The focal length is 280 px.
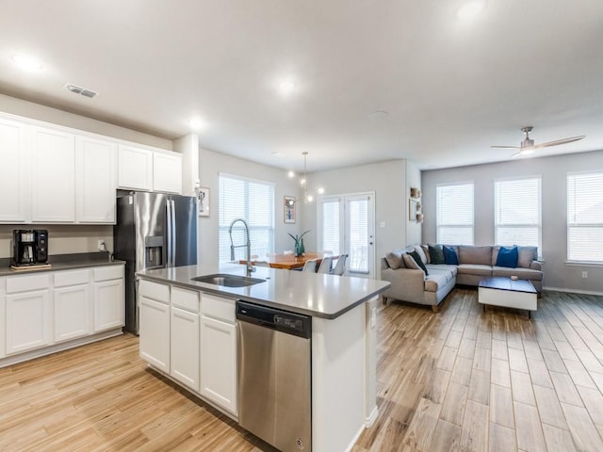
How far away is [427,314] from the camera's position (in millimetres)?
4266

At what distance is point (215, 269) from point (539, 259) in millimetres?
6351

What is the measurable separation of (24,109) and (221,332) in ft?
11.2

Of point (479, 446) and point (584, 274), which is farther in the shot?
point (584, 274)

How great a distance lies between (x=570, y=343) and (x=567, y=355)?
428mm

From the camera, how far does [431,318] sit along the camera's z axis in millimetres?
4090

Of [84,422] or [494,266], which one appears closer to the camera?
[84,422]

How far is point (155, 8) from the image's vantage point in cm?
183

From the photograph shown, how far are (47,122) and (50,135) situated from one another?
16 centimetres

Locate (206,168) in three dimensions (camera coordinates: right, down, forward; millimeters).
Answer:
(-1720, -1052, 5117)

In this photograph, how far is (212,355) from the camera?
77.9 inches

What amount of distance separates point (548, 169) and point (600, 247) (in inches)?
68.3

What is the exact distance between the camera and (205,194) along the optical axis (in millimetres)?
5055

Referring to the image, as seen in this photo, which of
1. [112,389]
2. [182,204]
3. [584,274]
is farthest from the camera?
[584,274]

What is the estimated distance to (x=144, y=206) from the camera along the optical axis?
3516 millimetres

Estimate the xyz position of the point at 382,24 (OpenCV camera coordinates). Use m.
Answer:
(0.57, -1.40, 1.96)

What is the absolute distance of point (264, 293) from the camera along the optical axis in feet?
5.99

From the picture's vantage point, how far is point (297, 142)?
15.5 ft

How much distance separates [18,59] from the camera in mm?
2371

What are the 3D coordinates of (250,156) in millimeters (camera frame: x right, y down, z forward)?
(-1032, -1391, 5660)

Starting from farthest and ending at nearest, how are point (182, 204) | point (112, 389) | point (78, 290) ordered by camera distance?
1. point (182, 204)
2. point (78, 290)
3. point (112, 389)

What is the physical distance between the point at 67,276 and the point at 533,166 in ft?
26.7

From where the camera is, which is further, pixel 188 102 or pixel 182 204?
pixel 182 204
